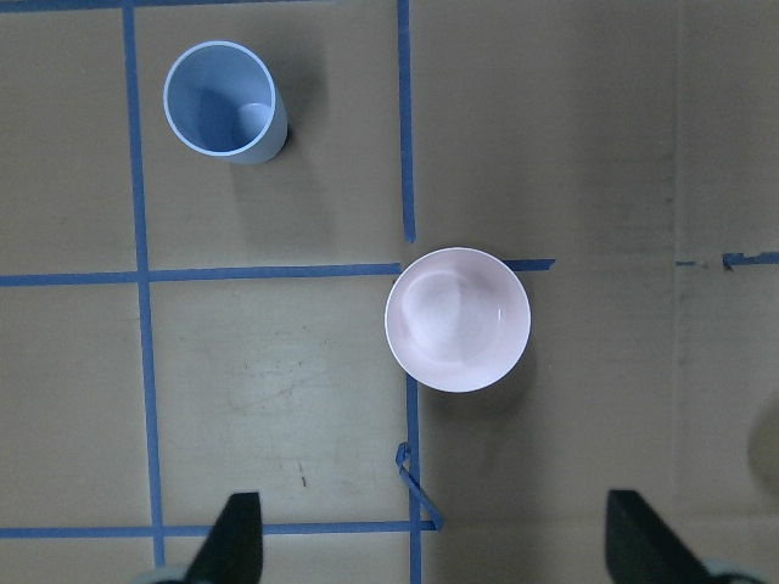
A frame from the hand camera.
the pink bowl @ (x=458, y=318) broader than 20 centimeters no
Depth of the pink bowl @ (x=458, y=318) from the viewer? 20 inches
